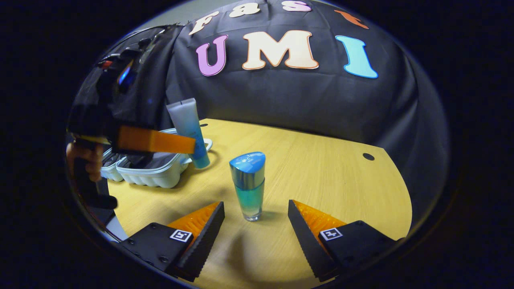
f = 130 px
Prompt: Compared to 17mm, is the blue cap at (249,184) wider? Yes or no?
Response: yes

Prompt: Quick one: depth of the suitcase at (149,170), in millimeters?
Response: about 212mm

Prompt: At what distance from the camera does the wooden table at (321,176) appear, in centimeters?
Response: about 30.5cm

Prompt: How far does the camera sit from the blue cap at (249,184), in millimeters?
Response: about 147mm

